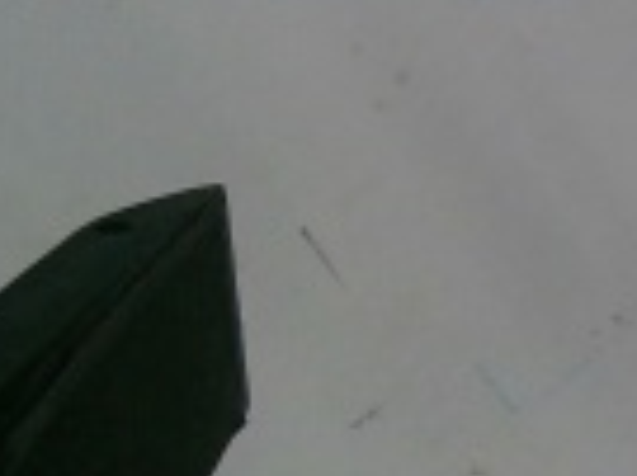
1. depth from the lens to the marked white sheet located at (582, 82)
9.5in
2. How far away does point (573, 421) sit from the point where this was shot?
9.4in
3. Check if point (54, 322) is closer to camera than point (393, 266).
Yes
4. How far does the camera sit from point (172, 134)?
10.0in
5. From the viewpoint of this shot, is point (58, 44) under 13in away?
Yes
